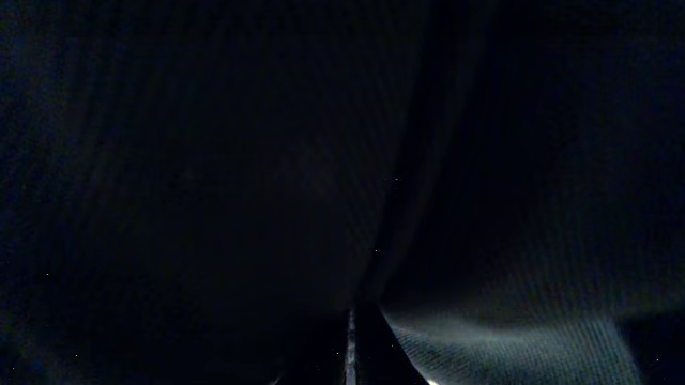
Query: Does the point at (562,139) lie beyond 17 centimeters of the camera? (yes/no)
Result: no
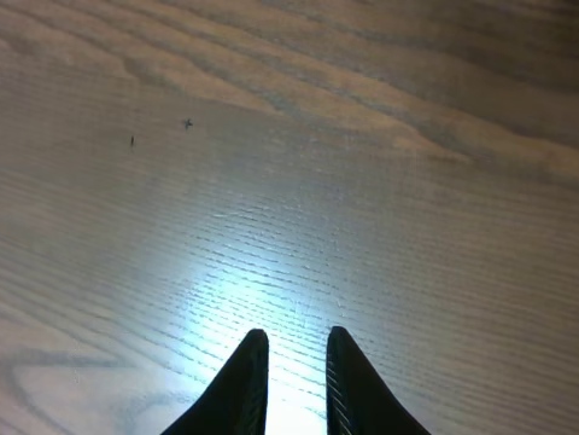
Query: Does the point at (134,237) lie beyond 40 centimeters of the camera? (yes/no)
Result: no
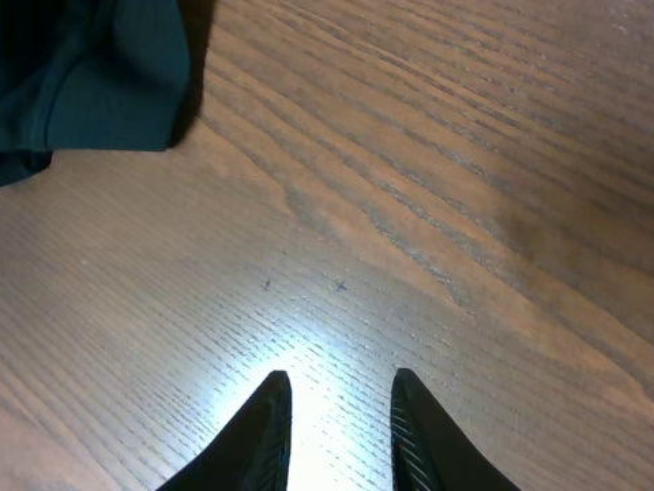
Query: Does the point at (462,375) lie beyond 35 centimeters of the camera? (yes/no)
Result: no
